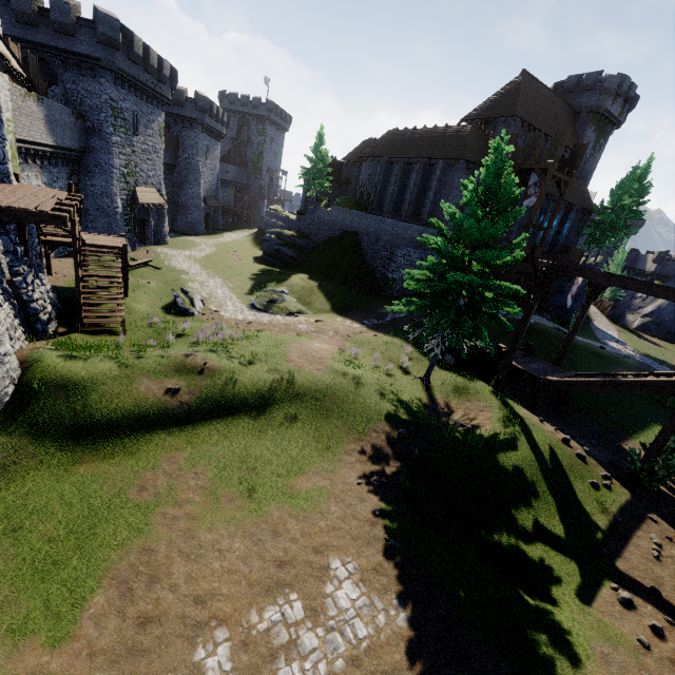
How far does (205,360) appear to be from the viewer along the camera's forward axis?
45.0ft

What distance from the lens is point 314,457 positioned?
1172 centimetres

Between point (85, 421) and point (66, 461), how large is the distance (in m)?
1.21

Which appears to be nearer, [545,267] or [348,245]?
[545,267]

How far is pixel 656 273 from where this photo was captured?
2048 inches

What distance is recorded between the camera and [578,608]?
26.8 ft

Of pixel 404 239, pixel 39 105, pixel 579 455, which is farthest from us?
pixel 404 239

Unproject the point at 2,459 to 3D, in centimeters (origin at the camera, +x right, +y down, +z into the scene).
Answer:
(-860, 313, 866)

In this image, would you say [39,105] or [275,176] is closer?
[39,105]

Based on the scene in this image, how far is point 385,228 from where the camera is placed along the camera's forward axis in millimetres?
31094

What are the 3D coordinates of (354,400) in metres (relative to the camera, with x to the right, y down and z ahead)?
(0.73, 2.65, 14.25)

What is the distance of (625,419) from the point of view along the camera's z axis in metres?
20.3

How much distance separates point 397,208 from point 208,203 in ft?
97.0

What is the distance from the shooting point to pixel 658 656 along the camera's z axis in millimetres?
7164

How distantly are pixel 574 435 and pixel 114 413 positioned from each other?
1842cm

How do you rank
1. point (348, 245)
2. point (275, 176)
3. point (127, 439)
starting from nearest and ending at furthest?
point (127, 439), point (348, 245), point (275, 176)

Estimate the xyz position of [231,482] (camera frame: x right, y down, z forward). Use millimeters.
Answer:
(-3163, 4327, 10070)

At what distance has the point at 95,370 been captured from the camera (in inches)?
447

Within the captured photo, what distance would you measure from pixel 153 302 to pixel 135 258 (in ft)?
34.5

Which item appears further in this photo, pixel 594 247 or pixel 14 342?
pixel 594 247

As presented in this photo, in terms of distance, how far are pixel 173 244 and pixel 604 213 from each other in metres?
52.0

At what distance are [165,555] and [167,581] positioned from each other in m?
0.68

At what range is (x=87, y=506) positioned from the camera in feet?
27.9
